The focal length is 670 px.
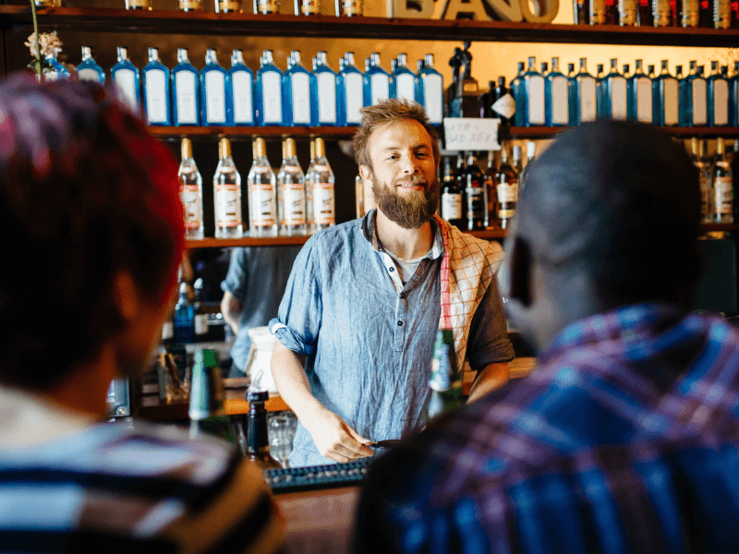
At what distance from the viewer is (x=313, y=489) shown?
3.43ft

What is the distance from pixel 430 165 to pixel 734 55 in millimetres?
2177

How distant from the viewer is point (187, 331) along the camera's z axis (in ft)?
8.92

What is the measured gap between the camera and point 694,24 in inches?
111

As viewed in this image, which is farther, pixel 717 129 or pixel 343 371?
pixel 717 129

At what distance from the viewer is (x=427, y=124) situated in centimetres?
198

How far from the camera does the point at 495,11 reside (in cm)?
267

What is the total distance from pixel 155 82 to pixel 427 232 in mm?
1190

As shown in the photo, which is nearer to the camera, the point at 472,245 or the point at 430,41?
the point at 472,245

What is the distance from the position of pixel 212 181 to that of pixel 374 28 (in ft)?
2.87

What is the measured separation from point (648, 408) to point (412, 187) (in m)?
1.40

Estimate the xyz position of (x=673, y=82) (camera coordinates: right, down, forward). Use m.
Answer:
(1.31, -0.84, 2.88)

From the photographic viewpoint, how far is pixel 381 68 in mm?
2580

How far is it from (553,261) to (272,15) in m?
2.09

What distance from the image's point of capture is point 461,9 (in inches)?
104

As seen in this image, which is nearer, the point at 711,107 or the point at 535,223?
the point at 535,223

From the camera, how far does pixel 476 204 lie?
8.82 feet

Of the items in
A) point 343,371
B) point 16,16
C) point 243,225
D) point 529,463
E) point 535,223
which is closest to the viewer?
point 529,463

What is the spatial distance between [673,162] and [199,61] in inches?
99.3

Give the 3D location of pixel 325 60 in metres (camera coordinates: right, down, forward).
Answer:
(-0.17, -0.83, 2.54)

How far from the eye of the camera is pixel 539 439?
1.65 ft

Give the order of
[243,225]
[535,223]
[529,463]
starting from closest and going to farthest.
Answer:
[529,463]
[535,223]
[243,225]

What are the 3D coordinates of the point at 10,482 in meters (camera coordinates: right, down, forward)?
(-0.23, 0.13, 0.43)
